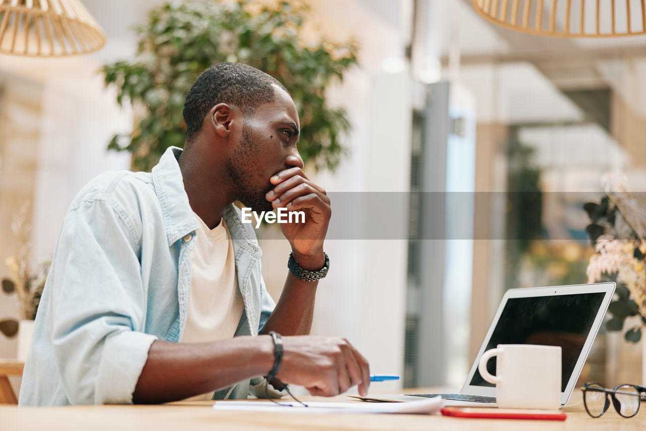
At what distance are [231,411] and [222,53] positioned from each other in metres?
2.01

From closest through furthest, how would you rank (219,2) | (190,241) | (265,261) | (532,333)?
1. (190,241)
2. (532,333)
3. (219,2)
4. (265,261)

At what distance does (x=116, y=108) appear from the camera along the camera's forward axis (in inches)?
149

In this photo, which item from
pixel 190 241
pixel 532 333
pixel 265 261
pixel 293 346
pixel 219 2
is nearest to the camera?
pixel 293 346

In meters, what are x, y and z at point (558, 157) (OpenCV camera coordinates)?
(1.29, -0.32, 3.57)

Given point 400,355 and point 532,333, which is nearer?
point 532,333

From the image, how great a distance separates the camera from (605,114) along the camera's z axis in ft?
11.4

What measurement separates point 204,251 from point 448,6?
3.02 meters

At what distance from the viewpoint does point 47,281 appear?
3.45 feet

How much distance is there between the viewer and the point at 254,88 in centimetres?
127

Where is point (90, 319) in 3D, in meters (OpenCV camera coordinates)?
(-0.32, 0.14, 0.89)

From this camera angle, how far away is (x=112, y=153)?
3730 millimetres

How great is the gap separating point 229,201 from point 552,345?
2.28 feet

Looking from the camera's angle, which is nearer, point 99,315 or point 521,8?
point 99,315

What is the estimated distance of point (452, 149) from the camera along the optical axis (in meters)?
3.34

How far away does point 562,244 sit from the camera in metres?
3.51

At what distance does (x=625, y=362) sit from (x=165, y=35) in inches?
106

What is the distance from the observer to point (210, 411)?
0.84 m

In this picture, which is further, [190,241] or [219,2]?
[219,2]

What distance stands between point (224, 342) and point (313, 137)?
6.12 feet

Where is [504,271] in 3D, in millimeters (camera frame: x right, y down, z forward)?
(1026, 316, 3666)

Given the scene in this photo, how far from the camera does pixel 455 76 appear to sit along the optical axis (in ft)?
12.5

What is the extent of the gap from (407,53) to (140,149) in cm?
158
